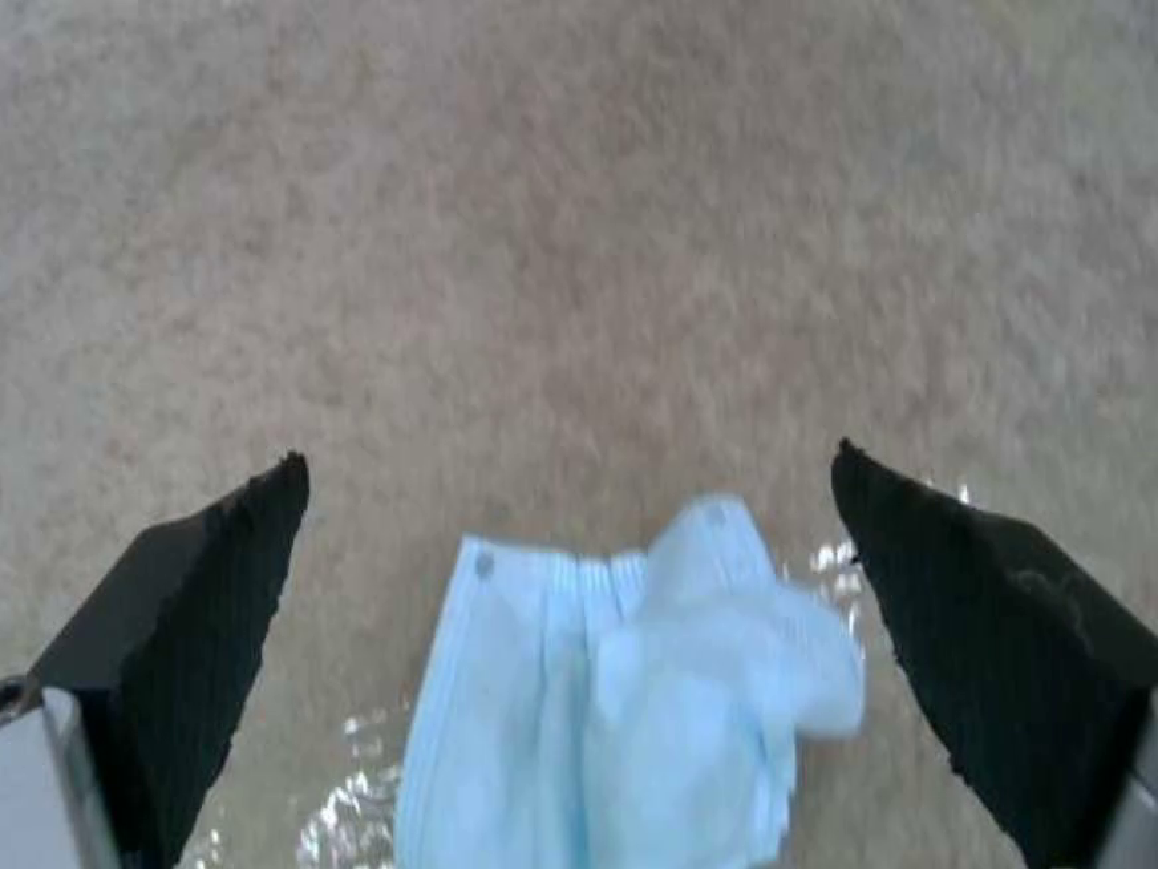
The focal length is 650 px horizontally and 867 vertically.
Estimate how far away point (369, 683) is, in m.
0.19
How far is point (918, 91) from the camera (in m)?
0.28
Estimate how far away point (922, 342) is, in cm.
22.3
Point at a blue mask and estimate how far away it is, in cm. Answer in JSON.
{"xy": [611, 712], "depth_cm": 14.0}
